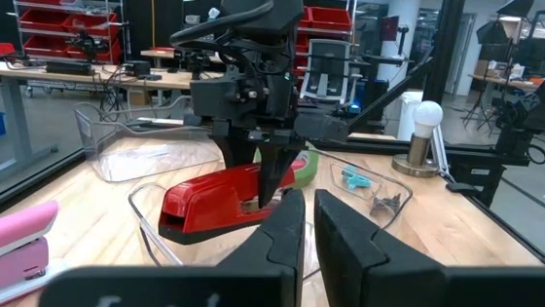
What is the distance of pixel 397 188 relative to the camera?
0.588m

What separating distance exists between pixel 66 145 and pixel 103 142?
2811 millimetres

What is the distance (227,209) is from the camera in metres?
0.287

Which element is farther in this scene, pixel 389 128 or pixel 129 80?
pixel 129 80

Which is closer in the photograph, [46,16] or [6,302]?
[6,302]

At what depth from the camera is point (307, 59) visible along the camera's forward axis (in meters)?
3.343

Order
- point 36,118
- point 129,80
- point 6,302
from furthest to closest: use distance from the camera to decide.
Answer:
point 36,118
point 129,80
point 6,302

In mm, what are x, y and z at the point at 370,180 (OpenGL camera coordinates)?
(192, -53, -611)

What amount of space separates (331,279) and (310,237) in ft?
1.149

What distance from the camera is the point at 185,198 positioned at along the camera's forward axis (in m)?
0.257

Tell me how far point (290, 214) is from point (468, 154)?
82.5cm

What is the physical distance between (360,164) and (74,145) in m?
2.970

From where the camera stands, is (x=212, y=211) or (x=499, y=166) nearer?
(x=212, y=211)

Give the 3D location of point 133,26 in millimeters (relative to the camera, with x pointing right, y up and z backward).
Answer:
(-1911, 1746, -4364)

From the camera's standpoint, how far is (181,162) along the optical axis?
0.610 meters

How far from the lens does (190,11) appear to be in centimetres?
430.3

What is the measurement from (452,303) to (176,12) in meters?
4.917

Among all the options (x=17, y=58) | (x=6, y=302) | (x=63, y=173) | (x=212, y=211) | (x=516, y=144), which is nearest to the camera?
(x=212, y=211)

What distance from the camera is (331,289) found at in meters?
0.084

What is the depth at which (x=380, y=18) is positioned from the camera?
4.029 m

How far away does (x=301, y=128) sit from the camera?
0.280 metres

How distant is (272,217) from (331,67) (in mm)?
3439

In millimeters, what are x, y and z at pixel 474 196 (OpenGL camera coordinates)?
(379, -80, -576)
